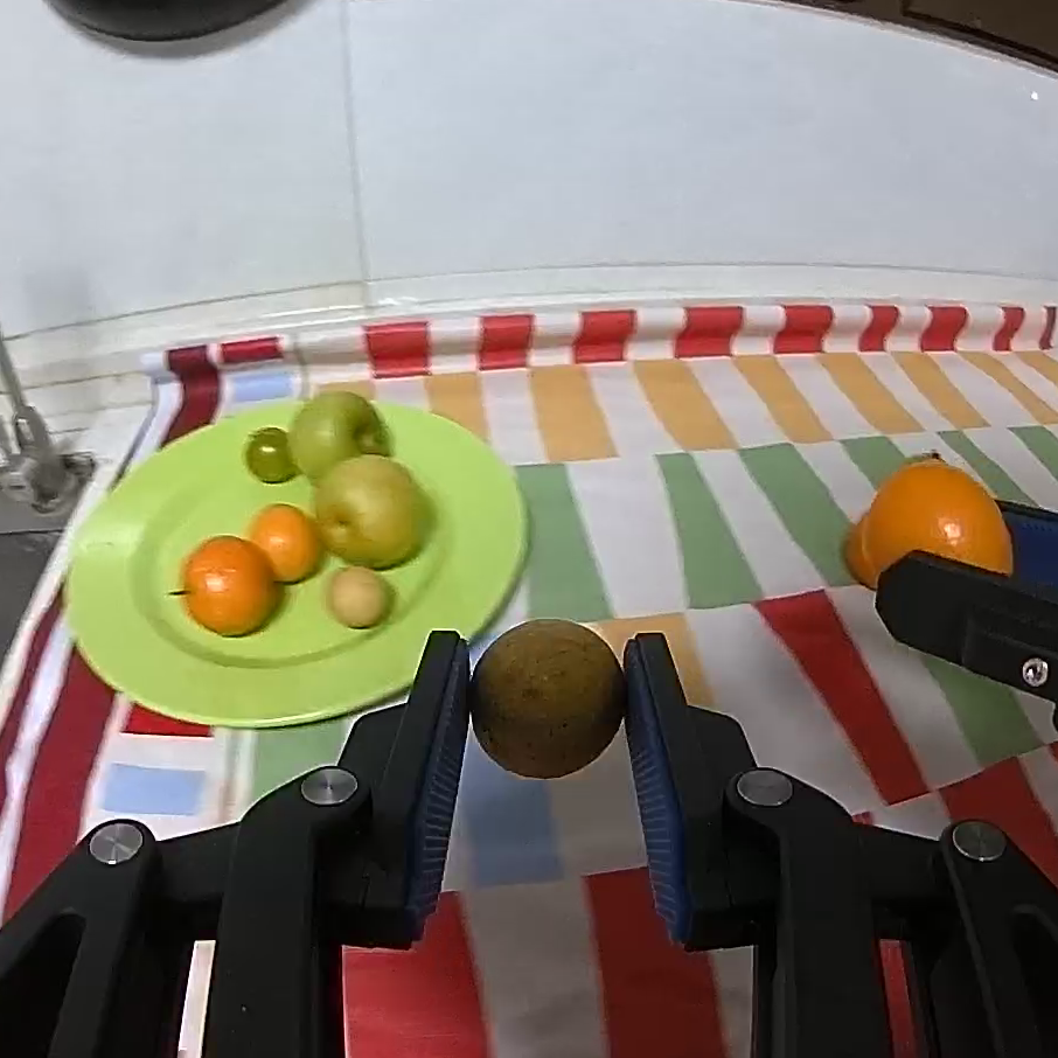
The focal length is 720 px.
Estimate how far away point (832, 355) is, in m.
0.500
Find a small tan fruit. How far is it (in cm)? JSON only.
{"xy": [355, 592], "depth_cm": 27.5}
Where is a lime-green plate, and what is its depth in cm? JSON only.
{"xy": [304, 666], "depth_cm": 26.0}
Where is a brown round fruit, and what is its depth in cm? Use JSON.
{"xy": [550, 681], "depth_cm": 11.1}
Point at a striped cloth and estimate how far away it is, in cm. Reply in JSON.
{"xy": [700, 454], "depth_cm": 39.7}
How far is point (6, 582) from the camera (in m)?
0.326
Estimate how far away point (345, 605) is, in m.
0.273
